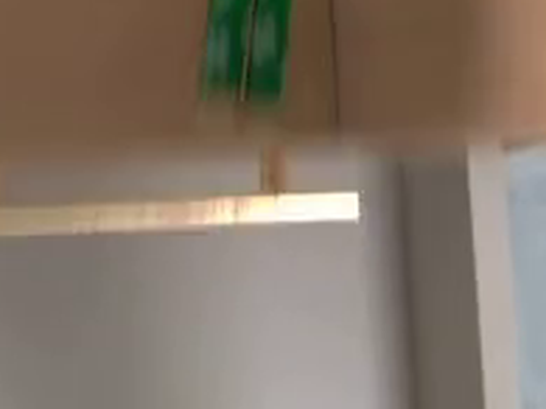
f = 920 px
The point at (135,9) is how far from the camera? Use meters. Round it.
Estimated at 0.19 m.

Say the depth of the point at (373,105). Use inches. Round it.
Depth: 8 in.

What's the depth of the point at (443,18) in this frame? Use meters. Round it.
0.20 m or so.

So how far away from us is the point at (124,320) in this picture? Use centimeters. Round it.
Depth: 60 cm.

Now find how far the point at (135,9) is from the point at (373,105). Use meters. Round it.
0.05 m or so.

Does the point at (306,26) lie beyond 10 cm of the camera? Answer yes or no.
Yes.

